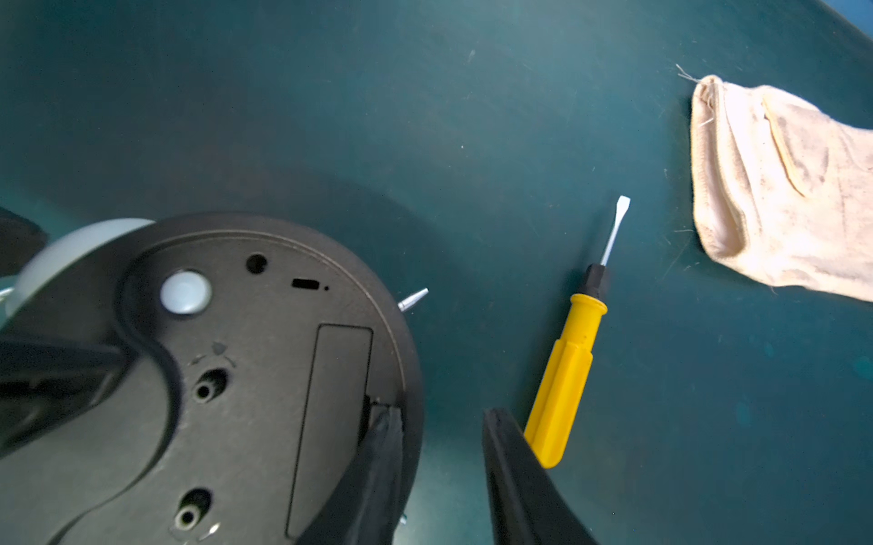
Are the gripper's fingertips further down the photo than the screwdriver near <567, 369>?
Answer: Yes.
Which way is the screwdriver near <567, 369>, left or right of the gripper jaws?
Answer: Right.
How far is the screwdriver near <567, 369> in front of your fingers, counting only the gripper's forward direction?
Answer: 0.056 m.
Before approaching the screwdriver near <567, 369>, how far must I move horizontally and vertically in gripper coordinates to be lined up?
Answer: 0.066 m right; 0.030 m down.
